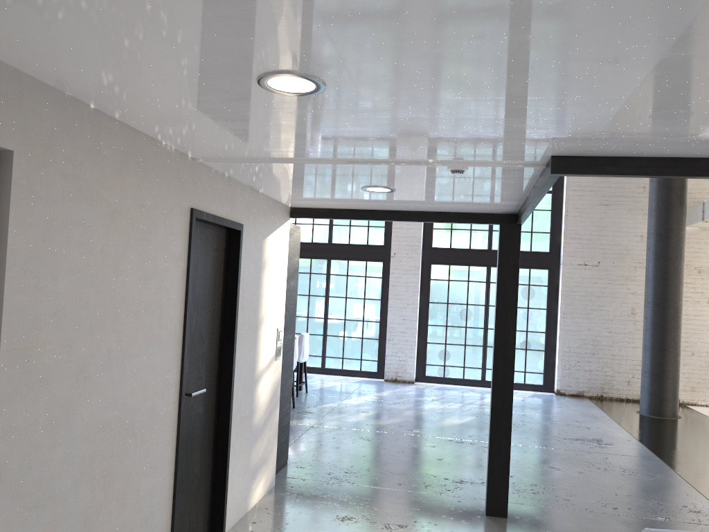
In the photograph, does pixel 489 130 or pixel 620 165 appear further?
pixel 620 165

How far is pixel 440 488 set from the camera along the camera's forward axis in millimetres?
5170

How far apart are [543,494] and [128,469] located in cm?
368

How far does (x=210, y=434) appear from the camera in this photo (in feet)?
12.5

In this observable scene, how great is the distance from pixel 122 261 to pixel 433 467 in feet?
13.3

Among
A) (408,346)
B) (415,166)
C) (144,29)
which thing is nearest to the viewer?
(144,29)

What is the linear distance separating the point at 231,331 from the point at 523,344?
323 inches

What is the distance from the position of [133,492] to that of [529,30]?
2.54 m

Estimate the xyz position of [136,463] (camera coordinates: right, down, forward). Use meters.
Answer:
(-1.01, 0.87, 2.85)

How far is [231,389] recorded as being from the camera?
394 cm

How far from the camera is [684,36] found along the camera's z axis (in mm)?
1489

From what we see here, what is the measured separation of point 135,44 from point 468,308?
10.1 metres

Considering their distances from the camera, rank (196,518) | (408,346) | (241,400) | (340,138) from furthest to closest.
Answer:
1. (408,346)
2. (241,400)
3. (196,518)
4. (340,138)

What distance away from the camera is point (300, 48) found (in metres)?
1.69

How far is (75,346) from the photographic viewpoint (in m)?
2.36

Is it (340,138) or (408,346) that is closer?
(340,138)

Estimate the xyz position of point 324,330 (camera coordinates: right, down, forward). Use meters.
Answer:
(-0.58, 1.05, 11.78)

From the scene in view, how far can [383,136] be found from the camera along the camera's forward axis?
2610mm

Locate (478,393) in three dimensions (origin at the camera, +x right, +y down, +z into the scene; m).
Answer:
(2.09, 2.00, 10.38)

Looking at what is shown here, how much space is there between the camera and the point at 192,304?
3490 millimetres

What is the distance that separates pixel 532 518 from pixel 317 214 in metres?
2.87

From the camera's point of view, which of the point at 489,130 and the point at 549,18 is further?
the point at 489,130

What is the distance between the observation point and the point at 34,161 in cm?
209
